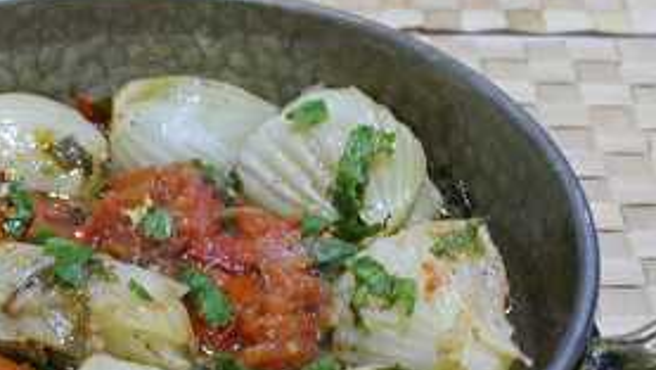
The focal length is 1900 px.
How far does the chopped green parsley seen at (356, 179) extend at its longest? Report lengths in cm.
Answer: 2.9
How much distance separates the camera from the chopped green parsley seen at (356, 179)? Report lengths in cm.
Answer: 48.1
